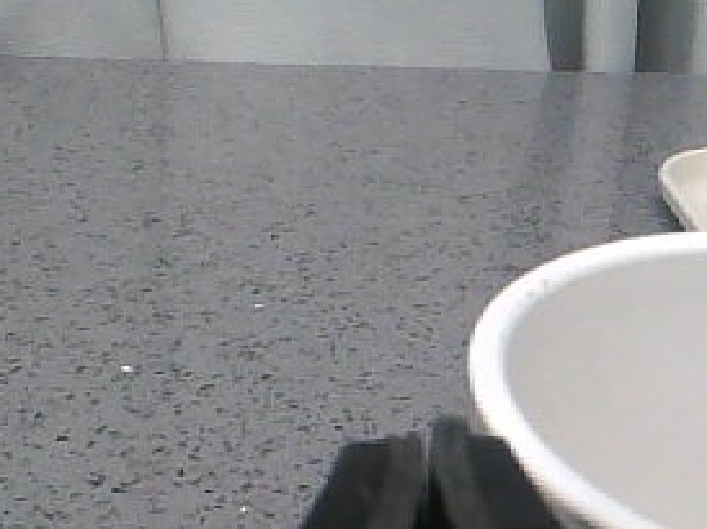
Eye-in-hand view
1. Camera-to-surface at (339, 65) range? No need to be exact.
615 mm
2. Depth check: which is nearer the camera, the surface at (259, 81) or the surface at (592, 339)?
the surface at (592, 339)
3. In this picture, how far from the camera is the surface at (3, 58)? No need to be exact.
614 mm
4. Say whether the surface at (143, 470) is located less than 500 mm from the camera that shot this.
yes
